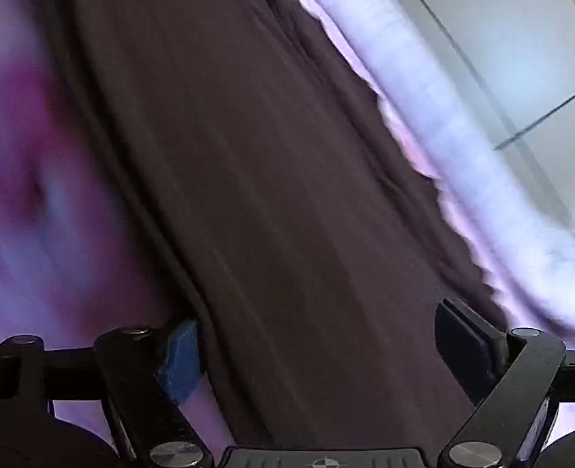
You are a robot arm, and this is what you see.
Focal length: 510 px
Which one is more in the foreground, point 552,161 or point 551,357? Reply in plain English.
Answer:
Point 551,357 is nearer the lens.
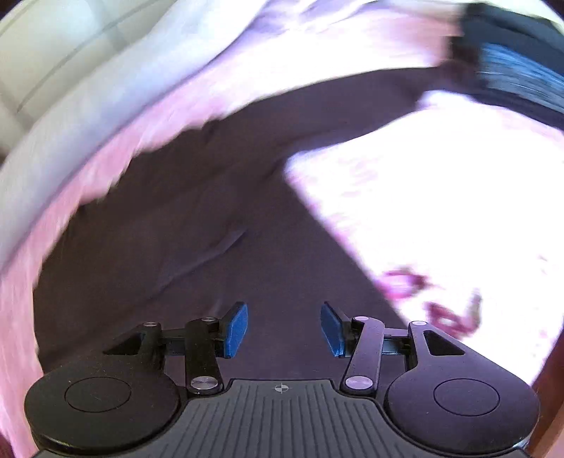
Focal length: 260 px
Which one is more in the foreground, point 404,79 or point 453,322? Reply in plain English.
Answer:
Point 453,322 is nearer the lens.
